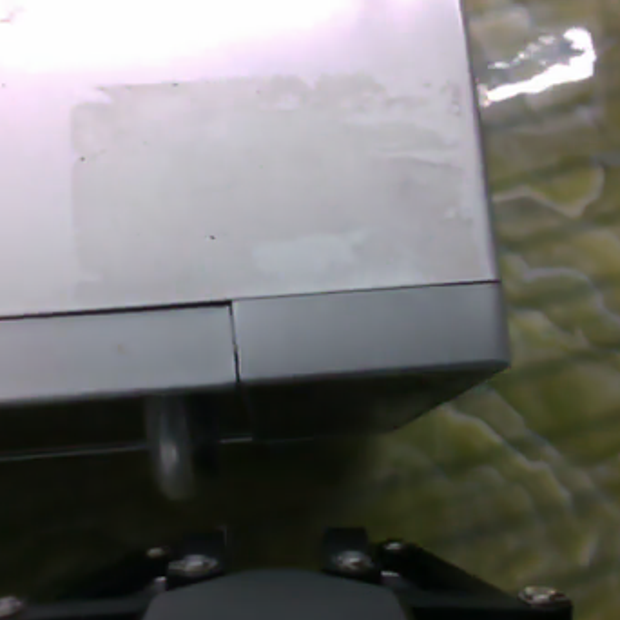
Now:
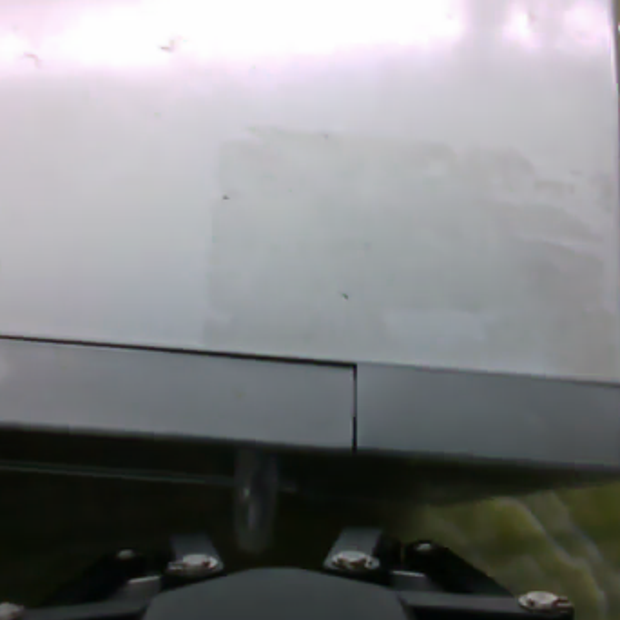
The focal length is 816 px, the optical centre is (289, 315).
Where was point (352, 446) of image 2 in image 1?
[236, 380]
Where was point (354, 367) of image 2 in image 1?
[229, 304]
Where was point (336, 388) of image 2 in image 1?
[214, 327]
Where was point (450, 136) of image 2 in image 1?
[297, 67]
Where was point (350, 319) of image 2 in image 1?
[220, 259]
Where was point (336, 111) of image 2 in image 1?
[181, 58]
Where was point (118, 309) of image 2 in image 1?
out of view
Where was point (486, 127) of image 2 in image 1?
[331, 52]
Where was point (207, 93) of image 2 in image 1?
[52, 59]
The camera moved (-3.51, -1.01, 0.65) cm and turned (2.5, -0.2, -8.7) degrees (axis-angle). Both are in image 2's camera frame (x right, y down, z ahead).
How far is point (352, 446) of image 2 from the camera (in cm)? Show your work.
Same point in image 1: (236, 380)
Lens distortion: small
With the camera's turn undone = (236, 380) rotated by (-2.5, 0.2, 8.7) degrees = (227, 407)
Parallax in x = 227 - 352 = -125 px
Pixels from centre = 227 - 289 = -62 px
Depth = (focal length · move right - pixels from centre · move ahead) / parallax = (816 · (-3.51) - (-62) · 0.65) / (-125) = (-2864.16 - (-40.3)) / (-125) = -2823.86 / (-125) = 22.6 cm
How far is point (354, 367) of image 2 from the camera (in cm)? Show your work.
Same point in image 1: (229, 304)
Lens distortion: small
With the camera's turn undone = (229, 304) rotated by (-2.5, 0.2, 8.7) degrees = (232, 331)
Parallax in x = 232 - 354 = -122 px
Pixels from centre = 232 - 289 = -57 px
Depth = (focal length · move right - pixels from centre · move ahead) / parallax = (816 · (-3.51) - (-57) · 0.65) / (-122) = (-2864.16 - (-37.05)) / (-122) = -2827.11 / (-122) = 23.2 cm
